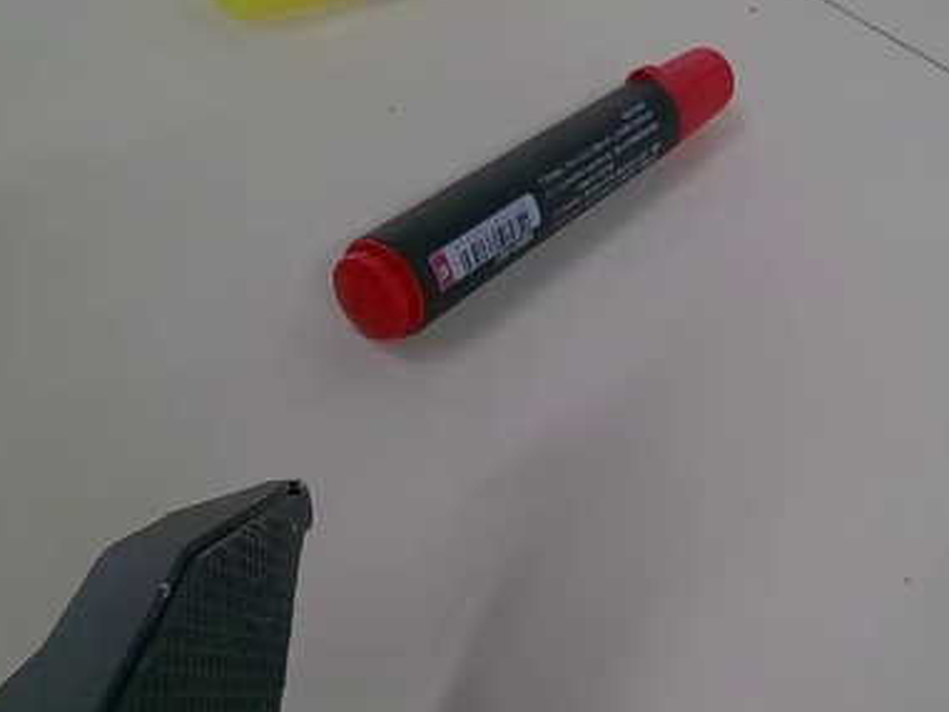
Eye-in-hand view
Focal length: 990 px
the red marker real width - 17 mm
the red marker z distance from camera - 168 mm
